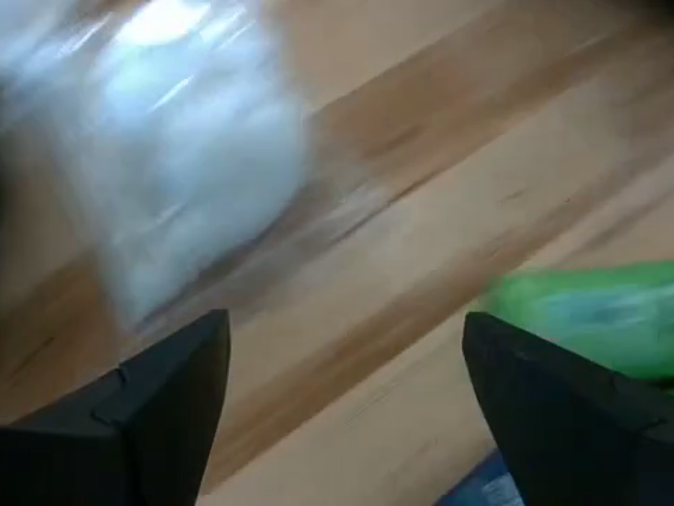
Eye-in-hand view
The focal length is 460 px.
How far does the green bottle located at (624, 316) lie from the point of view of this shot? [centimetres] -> Close to 14.9 centimetres.
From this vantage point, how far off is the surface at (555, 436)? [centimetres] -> The surface at (555, 436) sits about 7.3 centimetres away.
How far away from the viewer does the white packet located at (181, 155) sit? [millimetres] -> Approximately 129 millimetres.
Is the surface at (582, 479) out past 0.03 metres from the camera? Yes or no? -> yes
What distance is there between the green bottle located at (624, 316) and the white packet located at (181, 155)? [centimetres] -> Approximately 14.5 centimetres.
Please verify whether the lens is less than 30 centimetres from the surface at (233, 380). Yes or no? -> yes
